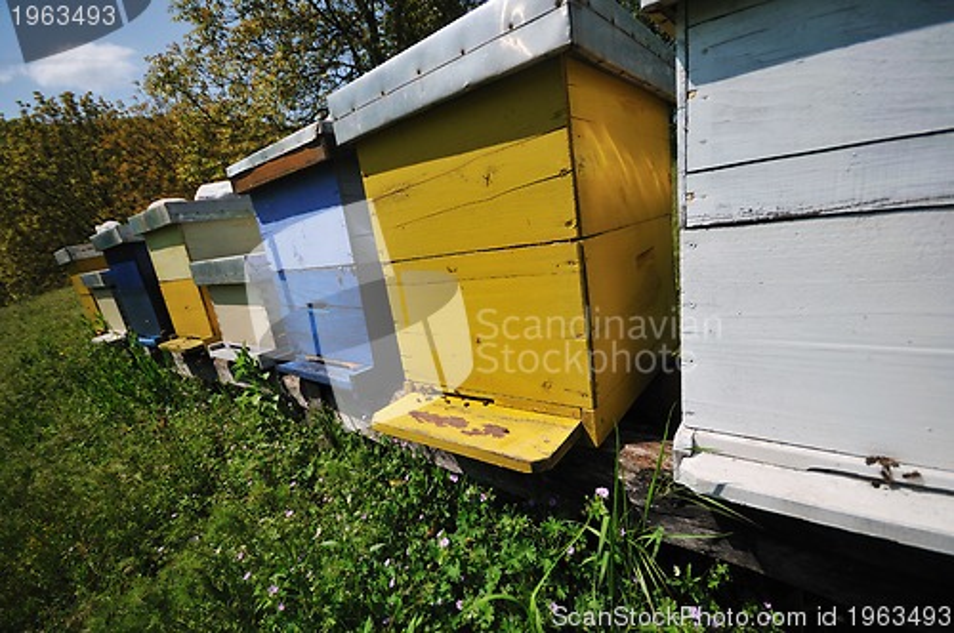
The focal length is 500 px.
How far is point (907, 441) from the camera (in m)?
0.666
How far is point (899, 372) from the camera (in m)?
0.660
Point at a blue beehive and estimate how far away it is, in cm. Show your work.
Position in the image: (323, 265)
Opposite edges: (289, 140), (365, 410)
Size in pixels = √((365 - 289)² + (410 - 140)²) = 280 px
Actual size ≈ 72.7 cm
Distance = focal length × actual size / size in pixels = 500 × 72.7 / 280 = 129.8 cm
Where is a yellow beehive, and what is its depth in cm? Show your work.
Position in the image: (77, 269)
Opposite edges: (75, 245), (94, 323)
Size in pixels = √((94 - 75)² + (323 - 245)²) = 80 px
Actual size ≈ 53.4 cm
Distance = focal length × actual size / size in pixels = 500 × 53.4 / 80 = 333.8 cm
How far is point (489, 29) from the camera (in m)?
0.801
